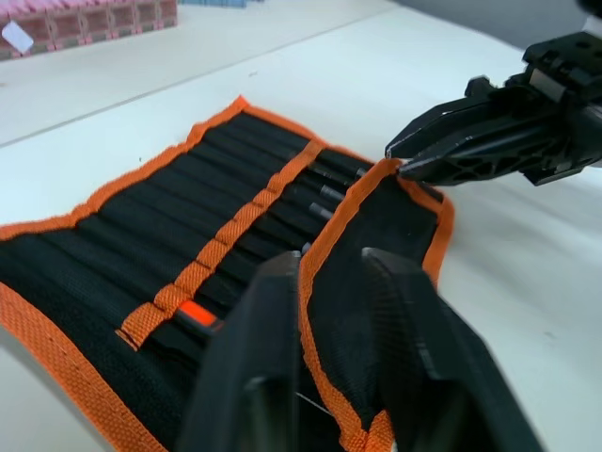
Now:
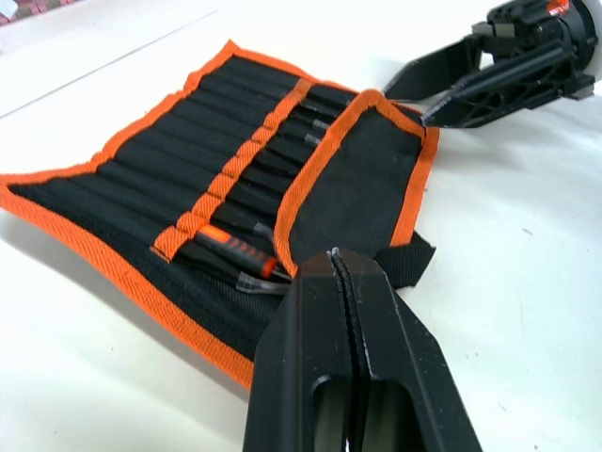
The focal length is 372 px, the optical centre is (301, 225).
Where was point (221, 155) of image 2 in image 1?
[217, 218]
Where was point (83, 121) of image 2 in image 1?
[73, 166]
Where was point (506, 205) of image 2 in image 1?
[526, 301]
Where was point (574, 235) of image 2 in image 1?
out of view
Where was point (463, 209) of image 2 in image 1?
[479, 303]
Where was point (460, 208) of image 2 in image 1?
[476, 301]
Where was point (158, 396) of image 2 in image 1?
out of view
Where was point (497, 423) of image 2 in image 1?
out of view
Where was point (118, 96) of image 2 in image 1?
[117, 142]
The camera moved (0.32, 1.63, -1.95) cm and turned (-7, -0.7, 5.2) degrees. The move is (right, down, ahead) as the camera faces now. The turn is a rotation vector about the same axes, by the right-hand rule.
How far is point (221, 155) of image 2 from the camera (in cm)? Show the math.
In image 1: (217, 218)
Lens distortion: small
Without the rotation = (217, 218) rotated by (7, 0.7, -5.2) degrees = (219, 180)
Shift in y = 180 - 155 = 25 px
Pixels from centre = 180 - 225 = -45 px
Depth = (focal length × move down - pixels from centre × move ahead) / shift = (372 × 1.63 - (-45) × (-1.95)) / 25 = (606.36 - 87.75) / 25 = 518.61 / 25 = 20.7 cm
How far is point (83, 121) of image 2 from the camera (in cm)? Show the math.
In image 1: (73, 166)
Lens distortion: small
Without the rotation = (73, 166) rotated by (7, 0.7, -5.2) degrees = (67, 140)
Shift in y = 140 - 121 = 19 px
Pixels from centre = 140 - 225 = -85 px
Depth = (focal length × move down - pixels from centre × move ahead) / shift = (372 × 1.63 - (-85) × (-1.95)) / 19 = (606.36 - 165.75) / 19 = 440.61 / 19 = 23.2 cm
